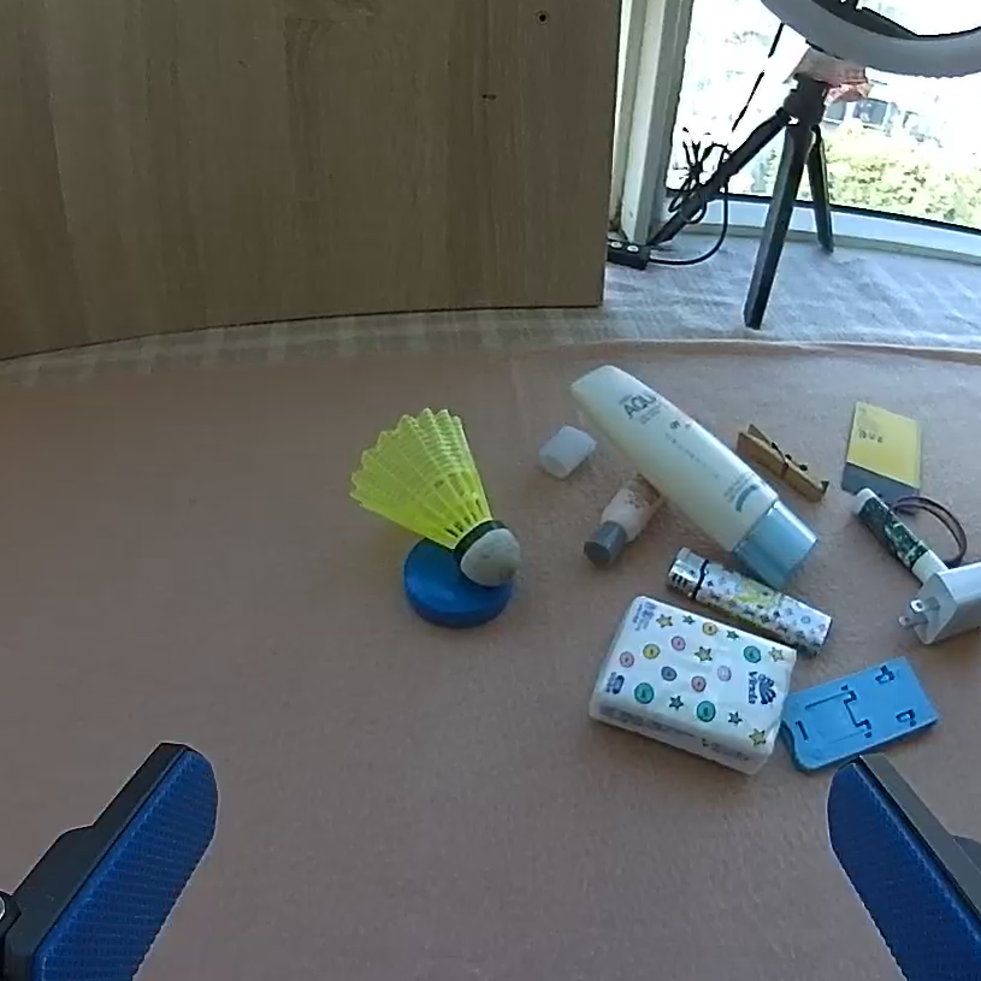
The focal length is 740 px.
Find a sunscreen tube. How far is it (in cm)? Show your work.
Position in the image: (731, 502)
Opposite edges: (587, 374), (799, 565)
Span in pixels = √((799 - 587)² + (565 - 374)²) = 285 px
Actual span ≈ 14.2 cm
Distance = focal length × actual span / span in pixels = 740 × 14.2 / 285 = 36.9 cm
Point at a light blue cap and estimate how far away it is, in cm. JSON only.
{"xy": [776, 541], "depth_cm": 33.9}
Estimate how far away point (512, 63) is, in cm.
40.2
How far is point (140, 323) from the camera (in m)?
0.469
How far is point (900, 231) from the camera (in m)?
0.649
